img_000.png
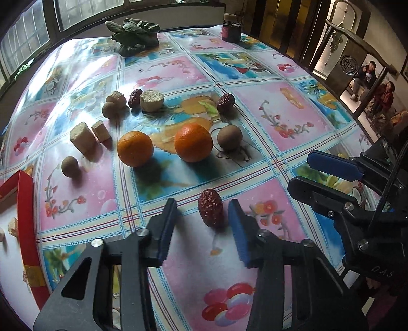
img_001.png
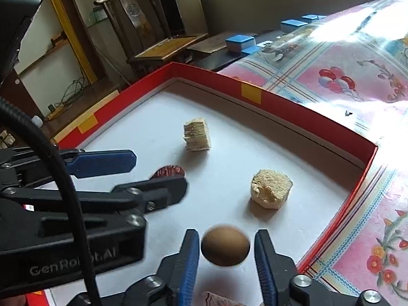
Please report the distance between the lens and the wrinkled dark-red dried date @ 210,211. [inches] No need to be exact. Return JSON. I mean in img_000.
{"value_in": 5}
